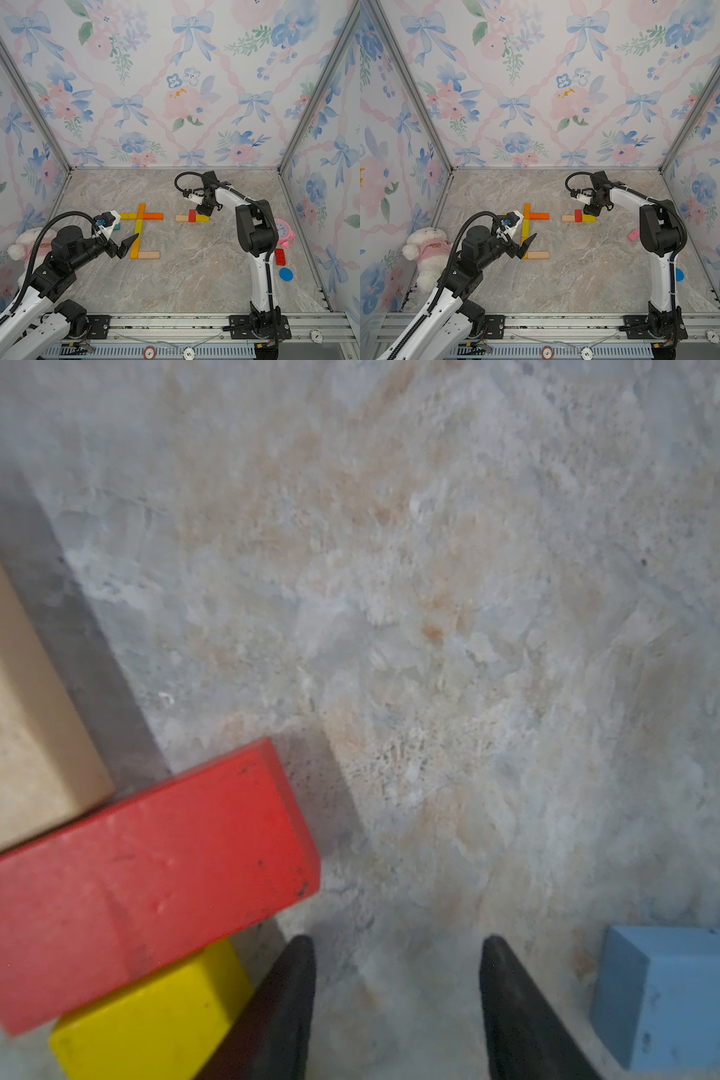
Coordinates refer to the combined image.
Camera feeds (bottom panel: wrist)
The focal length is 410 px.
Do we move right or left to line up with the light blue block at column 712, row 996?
Should be right.
